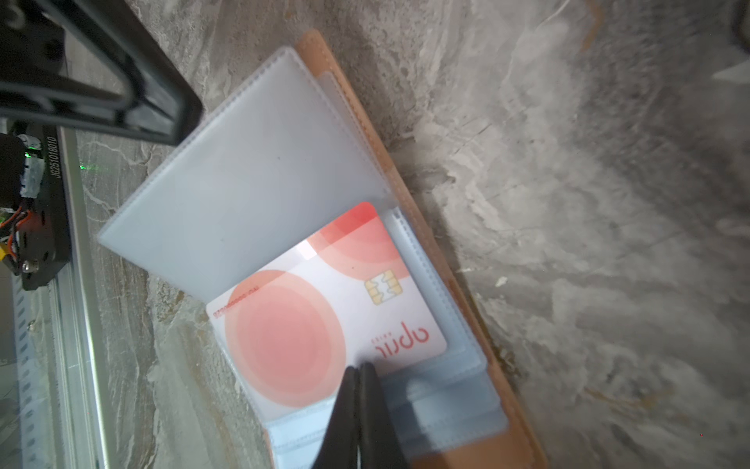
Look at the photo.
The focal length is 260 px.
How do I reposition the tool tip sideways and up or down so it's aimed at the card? Left by 8 millimetres / up by 22 millimetres.
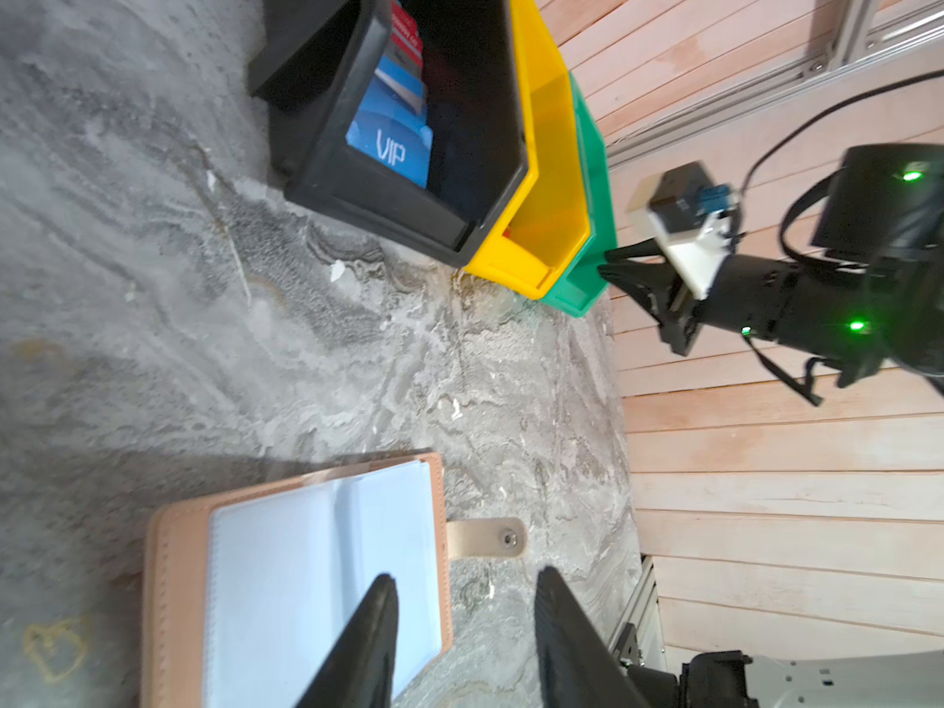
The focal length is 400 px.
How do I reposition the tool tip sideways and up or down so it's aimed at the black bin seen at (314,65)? Left by 56 millimetres / up by 116 millimetres.
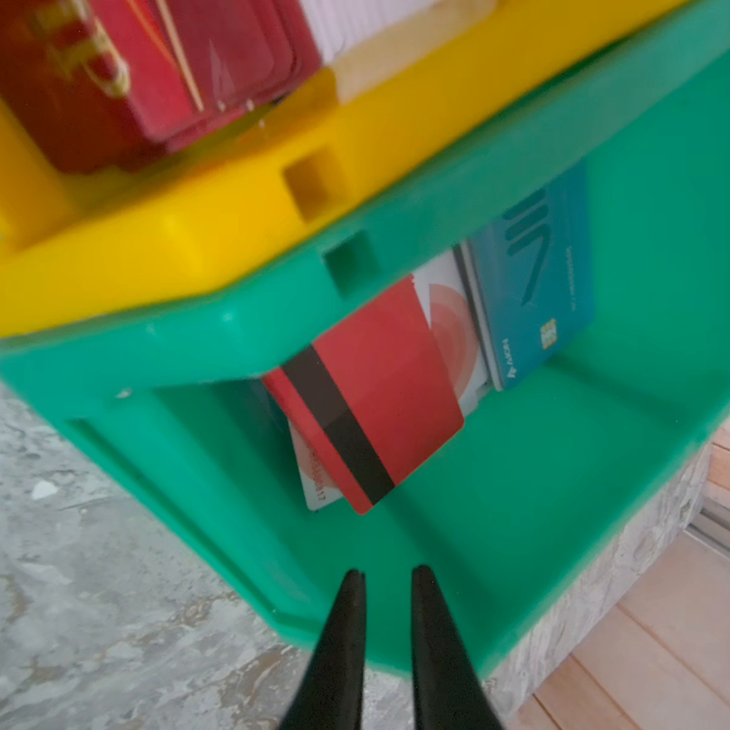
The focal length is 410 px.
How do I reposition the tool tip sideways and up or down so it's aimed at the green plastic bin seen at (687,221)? Right by 95 millimetres / up by 66 millimetres.
